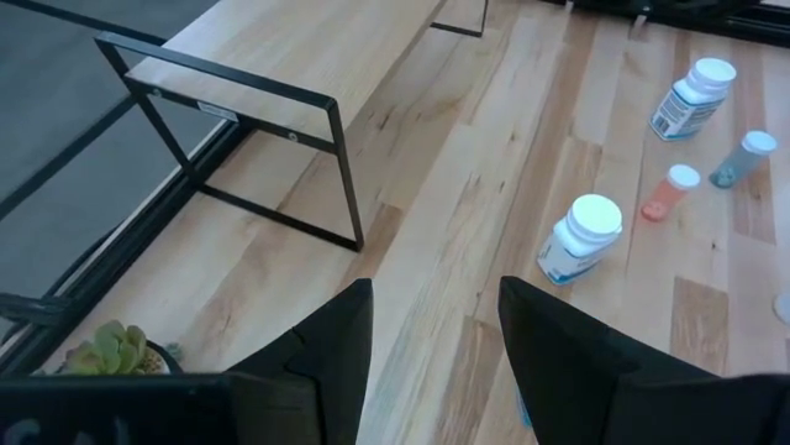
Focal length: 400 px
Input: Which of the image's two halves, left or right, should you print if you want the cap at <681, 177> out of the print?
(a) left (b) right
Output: a
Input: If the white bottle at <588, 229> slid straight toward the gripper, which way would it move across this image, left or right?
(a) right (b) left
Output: b
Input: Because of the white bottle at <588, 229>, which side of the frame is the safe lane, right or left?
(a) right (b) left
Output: b
